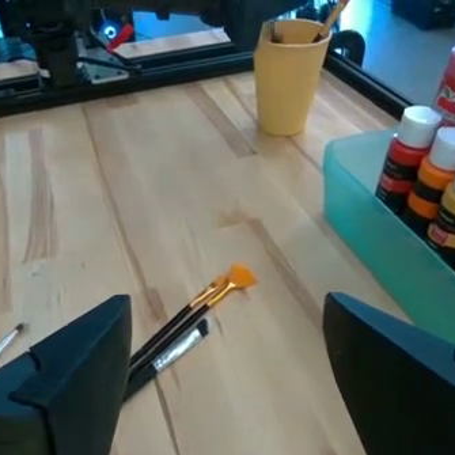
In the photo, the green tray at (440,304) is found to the right of the gripper.
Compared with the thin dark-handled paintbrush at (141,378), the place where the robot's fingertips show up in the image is higher.
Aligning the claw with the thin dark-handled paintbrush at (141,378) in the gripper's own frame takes 4.6 centimeters left and 13.0 centimeters down.
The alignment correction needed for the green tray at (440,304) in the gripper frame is 14.6 centimeters right and 8.1 centimeters down.
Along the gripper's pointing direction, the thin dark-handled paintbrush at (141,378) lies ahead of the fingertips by 14.3 centimeters.
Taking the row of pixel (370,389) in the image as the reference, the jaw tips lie above it.
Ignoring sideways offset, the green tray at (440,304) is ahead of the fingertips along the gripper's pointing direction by 15.3 centimeters.
